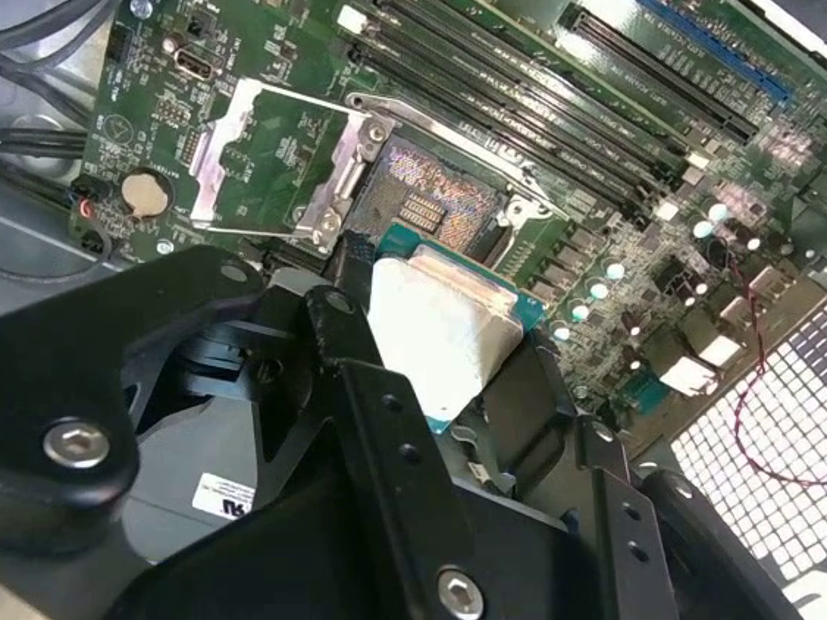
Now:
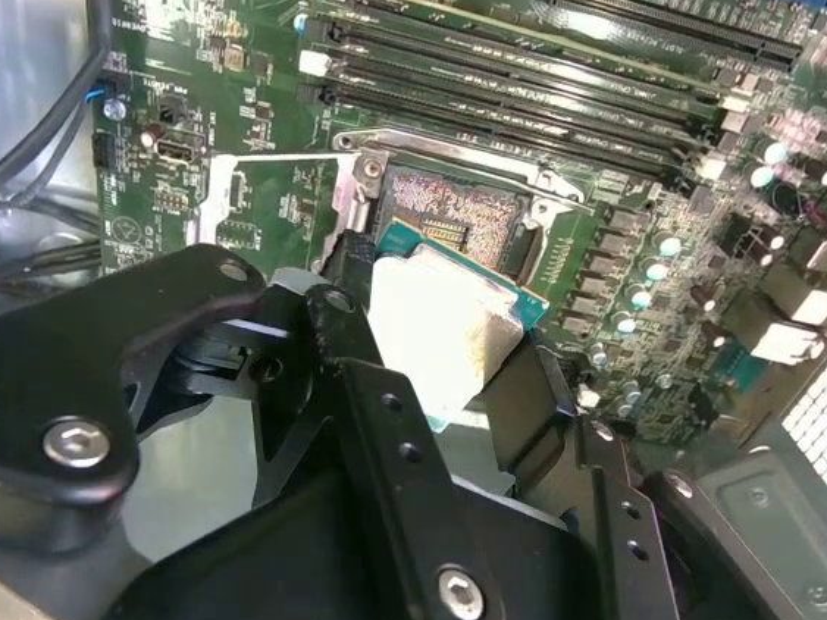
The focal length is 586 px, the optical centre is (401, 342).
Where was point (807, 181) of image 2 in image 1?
[735, 243]
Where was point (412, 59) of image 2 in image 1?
[438, 43]
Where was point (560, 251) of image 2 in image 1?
[521, 253]
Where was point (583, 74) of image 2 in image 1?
[581, 100]
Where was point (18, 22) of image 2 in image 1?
out of view
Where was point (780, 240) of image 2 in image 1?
[704, 287]
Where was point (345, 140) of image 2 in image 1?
[357, 100]
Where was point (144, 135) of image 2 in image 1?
[167, 41]
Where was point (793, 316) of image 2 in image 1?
[700, 355]
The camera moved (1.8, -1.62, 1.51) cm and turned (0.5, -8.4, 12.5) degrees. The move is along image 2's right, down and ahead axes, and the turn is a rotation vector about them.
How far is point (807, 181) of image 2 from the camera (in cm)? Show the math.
Same point in image 1: (735, 243)
Lens distortion: small
Without the rotation = (735, 243) rotated by (-0.5, 8.4, -12.5) degrees = (825, 152)
Disparity in y = 152 - 181 = -29 px
Pixels from centre = 152 - 342 = -190 px
Depth = (focal length * move down - pixels from centre * move ahead) / disparity = (586 * (-1.62) - (-190) * 1.51) / (-29) = (-949.32 - (-286.9)) / (-29) = -662.42 / (-29) = 22.8 cm
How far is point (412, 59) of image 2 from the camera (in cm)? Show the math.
Same point in image 1: (438, 43)
Lens distortion: small
Without the rotation = (438, 43) rotated by (-0.5, 8.4, -12.5) degrees = (458, 36)
Disparity in x = 458 - 412 = 46 px
Pixels from centre = 458 - 401 = 57 px
Depth = (focal length * move right - pixels from centre * move ahead) / disparity = (586 * 1.8 - 57 * 1.51) / 46 = (1054.8 - 86.07) / 46 = 968.73 / 46 = 21.1 cm
